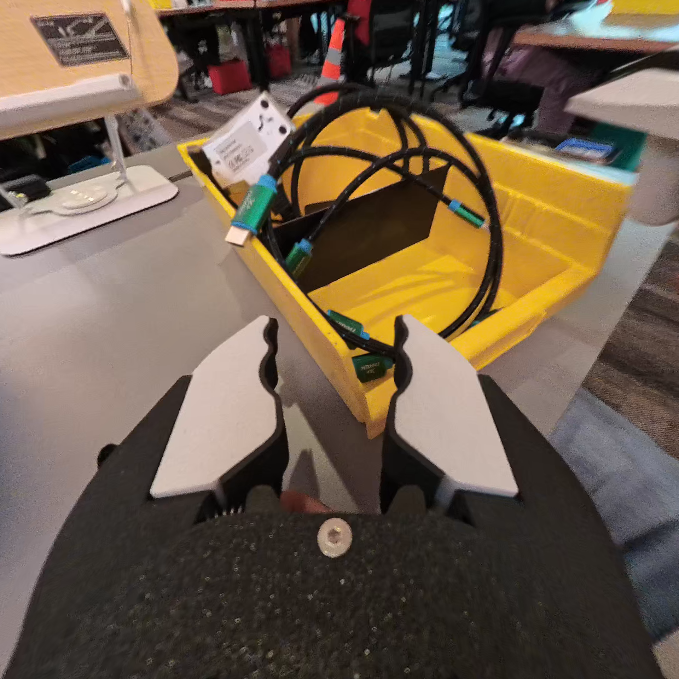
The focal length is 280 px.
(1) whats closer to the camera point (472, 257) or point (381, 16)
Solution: point (472, 257)
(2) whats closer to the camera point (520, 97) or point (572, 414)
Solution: point (572, 414)
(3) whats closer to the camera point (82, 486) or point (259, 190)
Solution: point (259, 190)
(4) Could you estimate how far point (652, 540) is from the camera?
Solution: around 202 mm
